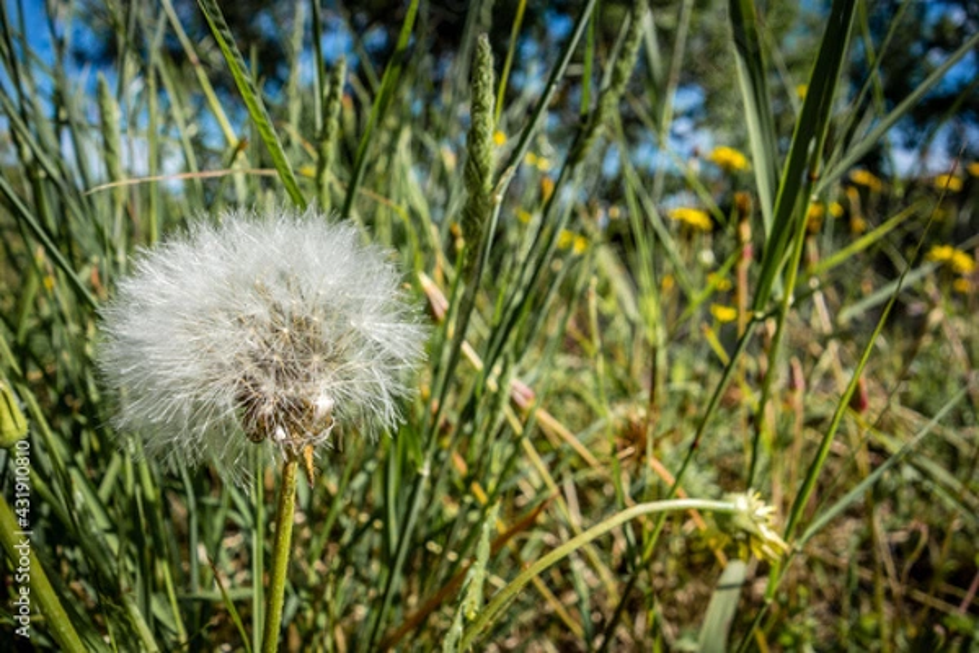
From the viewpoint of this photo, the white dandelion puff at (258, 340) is 13 centimeters away.
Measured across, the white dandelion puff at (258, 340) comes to 5 centimeters.
